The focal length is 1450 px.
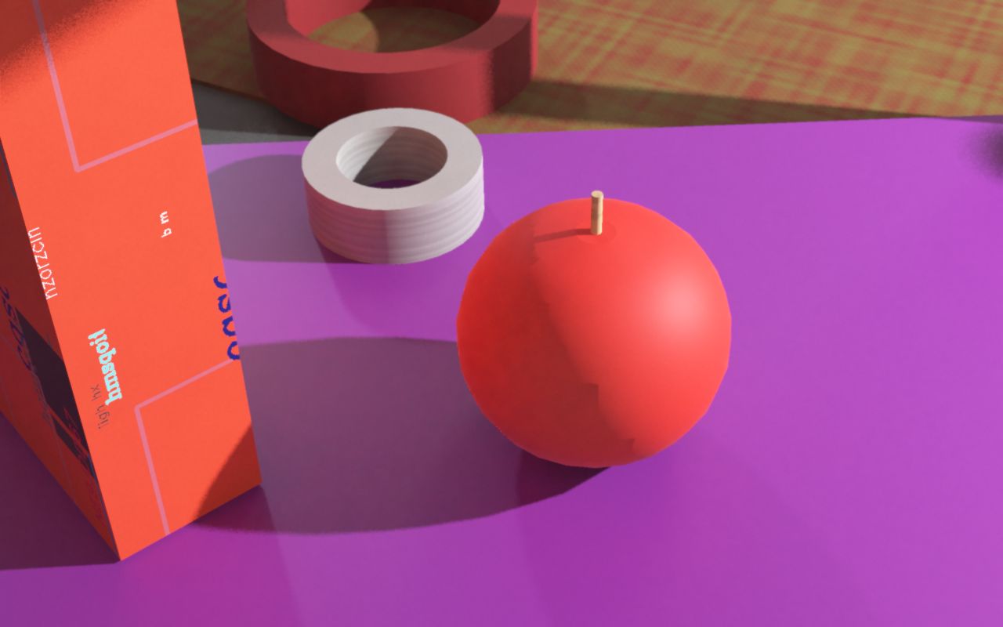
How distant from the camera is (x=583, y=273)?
0.314m

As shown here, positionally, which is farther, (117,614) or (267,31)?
(267,31)

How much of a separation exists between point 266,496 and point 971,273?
202mm

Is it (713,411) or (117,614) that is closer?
(117,614)

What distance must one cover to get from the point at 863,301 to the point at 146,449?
7.68 inches

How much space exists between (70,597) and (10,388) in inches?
2.15

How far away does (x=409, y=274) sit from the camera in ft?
1.335

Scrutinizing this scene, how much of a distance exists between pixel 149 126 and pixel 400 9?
288mm

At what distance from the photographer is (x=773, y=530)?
1.092 ft

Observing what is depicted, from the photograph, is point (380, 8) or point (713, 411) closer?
point (713, 411)

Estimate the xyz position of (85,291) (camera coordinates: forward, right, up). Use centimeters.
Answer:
(28.4, -8.1, 0.4)

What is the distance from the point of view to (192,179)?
287 millimetres

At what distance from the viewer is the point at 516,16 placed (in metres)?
0.494

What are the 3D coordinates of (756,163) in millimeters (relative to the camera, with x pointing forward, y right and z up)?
(446, 78, 46)

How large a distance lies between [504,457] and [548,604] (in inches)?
1.80

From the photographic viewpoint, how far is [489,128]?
0.485 m

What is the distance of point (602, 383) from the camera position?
0.311 m

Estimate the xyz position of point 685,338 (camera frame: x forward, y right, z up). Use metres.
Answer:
(0.316, 0.040, -0.006)

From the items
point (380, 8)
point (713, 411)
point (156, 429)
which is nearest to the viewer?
point (156, 429)

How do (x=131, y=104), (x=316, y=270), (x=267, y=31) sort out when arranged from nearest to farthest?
(x=131, y=104) → (x=316, y=270) → (x=267, y=31)

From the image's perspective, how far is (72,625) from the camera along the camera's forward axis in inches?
12.43

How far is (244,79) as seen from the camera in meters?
0.512

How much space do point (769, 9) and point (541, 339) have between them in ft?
0.905
